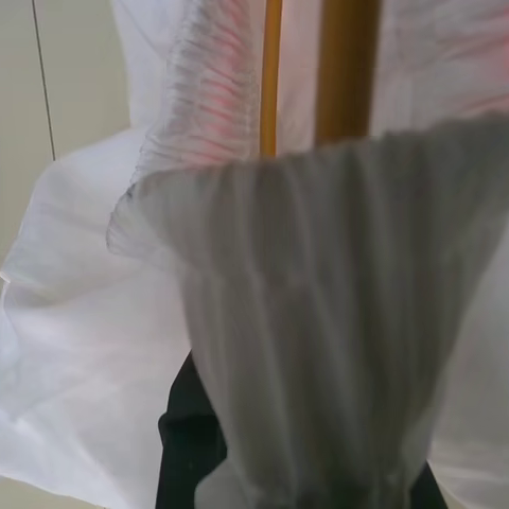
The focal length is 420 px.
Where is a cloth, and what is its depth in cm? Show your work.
Pixel: (330, 265)
Edges: (344, 144), (415, 477)
Apparent span = √((415 − 344)² + (477 − 144)²) = 340 px
Real span ≈ 5.7 cm
Depth = focal length × real span / apparent span = 420 × 5.7 / 340 = 7.0 cm
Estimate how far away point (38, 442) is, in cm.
20.4
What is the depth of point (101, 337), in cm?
18.8
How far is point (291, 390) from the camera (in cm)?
6.4
